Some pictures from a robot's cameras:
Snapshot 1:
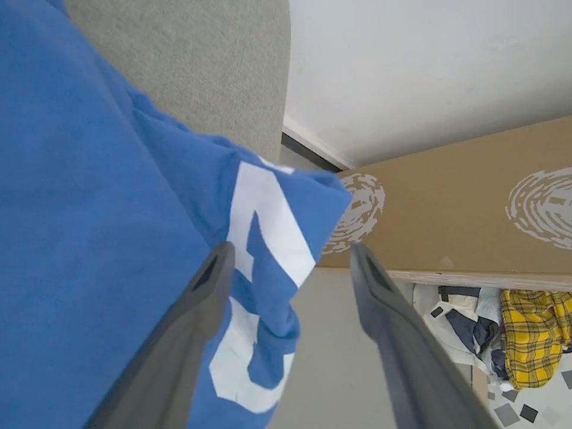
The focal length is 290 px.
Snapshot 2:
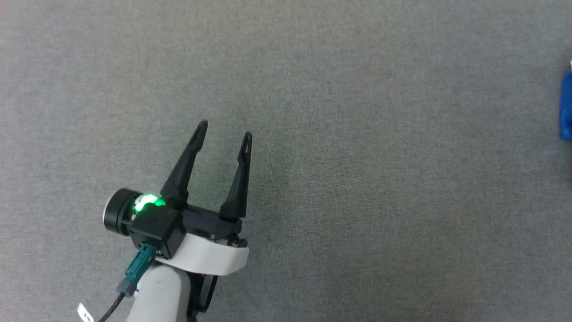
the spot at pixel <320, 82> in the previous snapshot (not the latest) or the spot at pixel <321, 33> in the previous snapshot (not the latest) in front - The spot at pixel <321, 33> in the previous snapshot (not the latest)
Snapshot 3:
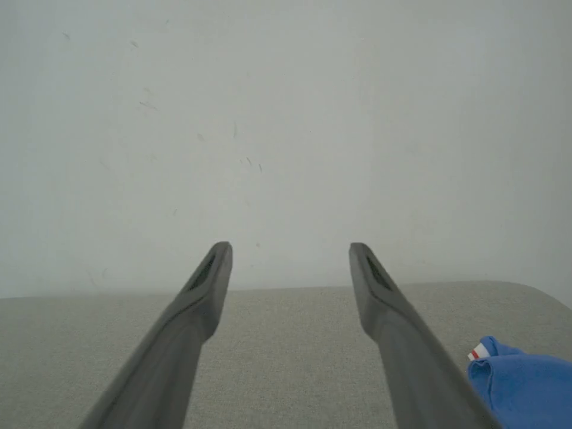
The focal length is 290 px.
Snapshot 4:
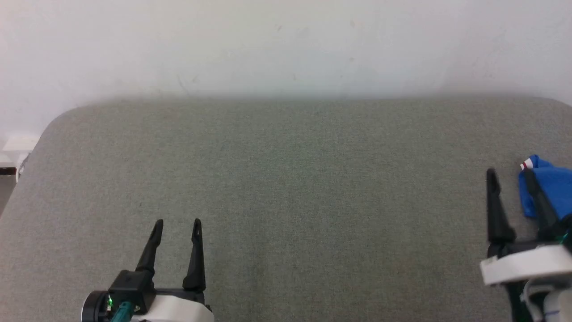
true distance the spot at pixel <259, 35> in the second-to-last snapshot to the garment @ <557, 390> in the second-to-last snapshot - 53.8 cm
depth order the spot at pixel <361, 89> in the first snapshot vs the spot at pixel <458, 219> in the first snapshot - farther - The spot at pixel <361, 89> in the first snapshot
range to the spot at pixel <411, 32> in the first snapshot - 40.4 cm
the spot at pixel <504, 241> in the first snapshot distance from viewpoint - 40.6 cm
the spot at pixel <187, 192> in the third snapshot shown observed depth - 54.8 cm
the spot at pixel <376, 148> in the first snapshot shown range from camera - 70.4 cm
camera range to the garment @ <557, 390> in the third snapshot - 22.4 cm
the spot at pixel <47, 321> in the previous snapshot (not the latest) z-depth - 43.9 cm
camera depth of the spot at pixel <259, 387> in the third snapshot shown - 28.8 cm
